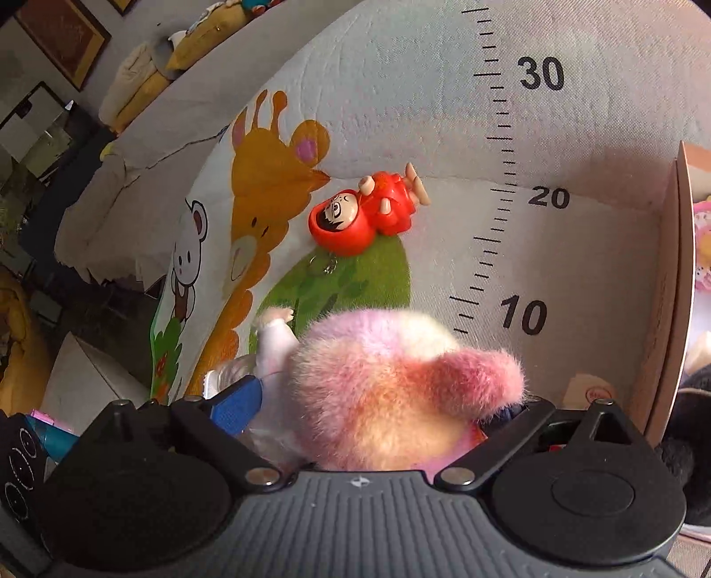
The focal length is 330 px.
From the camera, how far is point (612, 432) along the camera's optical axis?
0.068m

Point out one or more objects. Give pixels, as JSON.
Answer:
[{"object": "cardboard box", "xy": [667, 289]}]

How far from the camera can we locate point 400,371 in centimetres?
10.5

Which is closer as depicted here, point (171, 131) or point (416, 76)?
point (416, 76)

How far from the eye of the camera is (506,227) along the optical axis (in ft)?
0.709

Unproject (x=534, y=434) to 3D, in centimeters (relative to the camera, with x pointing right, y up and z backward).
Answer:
(4.5, -3.4, -7.2)

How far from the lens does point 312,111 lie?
282mm

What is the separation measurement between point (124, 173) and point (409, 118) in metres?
2.049

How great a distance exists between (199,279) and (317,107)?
386mm

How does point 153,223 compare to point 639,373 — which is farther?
point 153,223

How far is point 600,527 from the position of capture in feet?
0.111

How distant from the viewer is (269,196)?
1.331 feet

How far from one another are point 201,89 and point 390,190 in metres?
1.196

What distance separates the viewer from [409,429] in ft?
0.325

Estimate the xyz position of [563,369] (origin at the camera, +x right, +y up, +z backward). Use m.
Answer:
(0.112, -0.038, -0.155)

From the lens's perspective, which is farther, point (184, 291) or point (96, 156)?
point (96, 156)

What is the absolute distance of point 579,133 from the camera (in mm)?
166

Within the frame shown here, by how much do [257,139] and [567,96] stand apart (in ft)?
1.069
